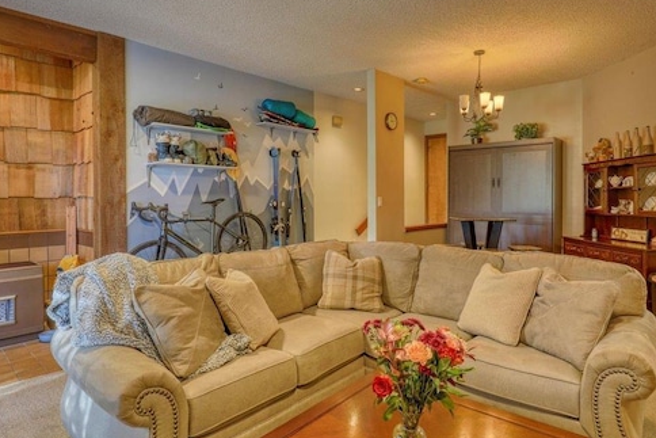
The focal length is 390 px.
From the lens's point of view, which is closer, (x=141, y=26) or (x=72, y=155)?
(x=141, y=26)

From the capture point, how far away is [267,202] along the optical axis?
16.1 feet

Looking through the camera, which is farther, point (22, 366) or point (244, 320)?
point (22, 366)

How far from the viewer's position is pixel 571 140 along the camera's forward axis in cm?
496

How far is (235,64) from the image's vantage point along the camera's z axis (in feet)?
13.9

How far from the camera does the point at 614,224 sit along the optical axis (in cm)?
437

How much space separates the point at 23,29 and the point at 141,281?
2.59m

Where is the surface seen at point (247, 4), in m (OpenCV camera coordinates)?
(-0.59, -1.57, 2.86)

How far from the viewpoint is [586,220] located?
464 cm

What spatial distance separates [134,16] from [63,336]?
2.43m

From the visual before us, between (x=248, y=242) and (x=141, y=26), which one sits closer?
(x=141, y=26)

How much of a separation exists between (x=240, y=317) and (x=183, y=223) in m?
2.27

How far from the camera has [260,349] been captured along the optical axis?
220 cm

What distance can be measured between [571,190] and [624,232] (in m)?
1.01

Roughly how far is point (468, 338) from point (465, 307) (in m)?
0.20

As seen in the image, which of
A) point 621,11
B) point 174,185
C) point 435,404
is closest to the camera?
point 435,404

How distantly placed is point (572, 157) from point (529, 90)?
1.11 metres

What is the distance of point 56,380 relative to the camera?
9.65ft

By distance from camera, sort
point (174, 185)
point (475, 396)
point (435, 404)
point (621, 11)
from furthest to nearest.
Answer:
point (174, 185), point (621, 11), point (475, 396), point (435, 404)

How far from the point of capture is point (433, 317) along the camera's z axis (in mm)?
2783

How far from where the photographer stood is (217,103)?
4.35m

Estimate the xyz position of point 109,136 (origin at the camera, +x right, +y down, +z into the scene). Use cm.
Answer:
(-196, -75, 360)

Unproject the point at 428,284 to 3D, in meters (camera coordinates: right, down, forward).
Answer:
(0.75, 0.48, 2.89)
